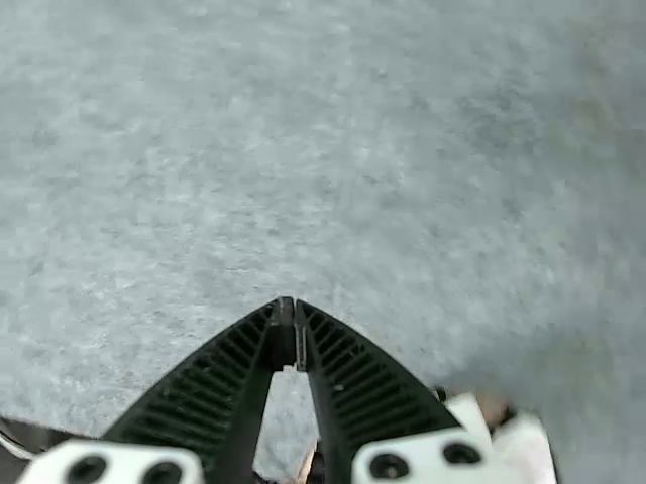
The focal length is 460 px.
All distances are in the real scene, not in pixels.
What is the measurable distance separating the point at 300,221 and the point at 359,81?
0.236 feet

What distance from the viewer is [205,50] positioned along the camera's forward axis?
21.2cm

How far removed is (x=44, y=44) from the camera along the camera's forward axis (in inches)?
8.60

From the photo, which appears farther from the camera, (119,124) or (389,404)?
(119,124)

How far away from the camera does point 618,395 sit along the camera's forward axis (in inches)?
9.37

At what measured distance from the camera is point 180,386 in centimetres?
9.6

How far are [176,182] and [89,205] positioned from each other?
49 millimetres

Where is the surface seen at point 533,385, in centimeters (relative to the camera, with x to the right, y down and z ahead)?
(11.6, 7.7, 24.0)

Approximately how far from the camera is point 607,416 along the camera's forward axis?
242mm

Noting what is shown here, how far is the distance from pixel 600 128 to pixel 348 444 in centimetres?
19.4

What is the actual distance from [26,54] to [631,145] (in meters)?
0.284

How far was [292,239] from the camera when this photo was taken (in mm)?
233

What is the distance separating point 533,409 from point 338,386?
19.4cm

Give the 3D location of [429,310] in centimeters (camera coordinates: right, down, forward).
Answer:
(6.1, 3.7, 23.6)

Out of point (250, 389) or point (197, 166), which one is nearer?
point (250, 389)

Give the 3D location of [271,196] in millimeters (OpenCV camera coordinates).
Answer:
(-20, -21, 228)

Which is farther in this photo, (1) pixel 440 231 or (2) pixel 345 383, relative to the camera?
(1) pixel 440 231

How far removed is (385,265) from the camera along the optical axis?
0.762 ft

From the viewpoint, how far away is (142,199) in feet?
0.772

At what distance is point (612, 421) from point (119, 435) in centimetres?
25.9

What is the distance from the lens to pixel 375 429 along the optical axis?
0.085 metres
